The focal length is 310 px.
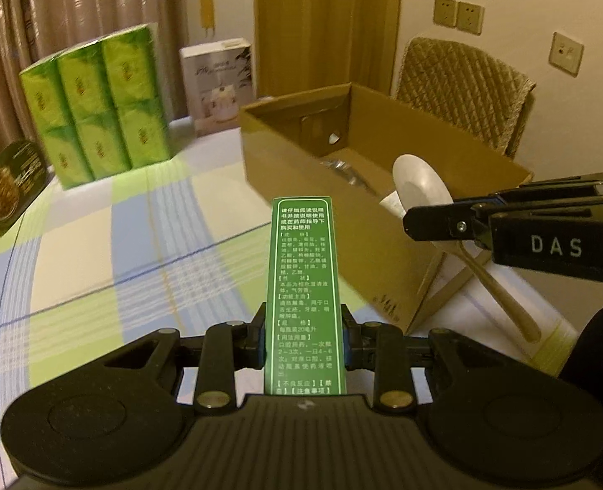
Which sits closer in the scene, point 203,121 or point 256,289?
point 256,289

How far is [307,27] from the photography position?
67.7cm

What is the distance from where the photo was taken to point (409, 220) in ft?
0.532

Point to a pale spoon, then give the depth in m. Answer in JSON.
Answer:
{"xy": [422, 190], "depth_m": 0.159}

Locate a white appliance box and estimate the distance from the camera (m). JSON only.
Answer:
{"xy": [220, 81], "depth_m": 0.536}

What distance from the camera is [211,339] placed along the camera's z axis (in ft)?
0.307

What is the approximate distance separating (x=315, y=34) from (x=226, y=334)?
0.847m

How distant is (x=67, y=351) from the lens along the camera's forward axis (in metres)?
0.266

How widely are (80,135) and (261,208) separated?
1.193ft

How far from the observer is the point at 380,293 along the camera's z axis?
294mm

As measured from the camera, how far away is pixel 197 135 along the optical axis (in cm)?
59.7

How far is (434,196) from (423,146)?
302mm

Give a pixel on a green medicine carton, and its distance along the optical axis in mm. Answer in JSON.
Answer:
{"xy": [305, 278], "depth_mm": 130}

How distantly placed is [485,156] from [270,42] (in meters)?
0.599

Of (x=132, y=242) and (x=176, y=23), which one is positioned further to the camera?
(x=176, y=23)

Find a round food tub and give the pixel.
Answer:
(6,182)

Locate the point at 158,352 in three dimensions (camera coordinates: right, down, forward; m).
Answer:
(-0.040, 0.030, 0.078)

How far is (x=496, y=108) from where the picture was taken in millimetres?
607

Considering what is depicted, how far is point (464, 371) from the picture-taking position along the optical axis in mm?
66

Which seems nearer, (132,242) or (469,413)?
(469,413)

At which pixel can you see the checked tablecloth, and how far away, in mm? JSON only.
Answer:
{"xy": [103, 236], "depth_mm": 395}

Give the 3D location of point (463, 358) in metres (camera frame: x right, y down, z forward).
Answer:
(0.048, 0.034, 0.080)
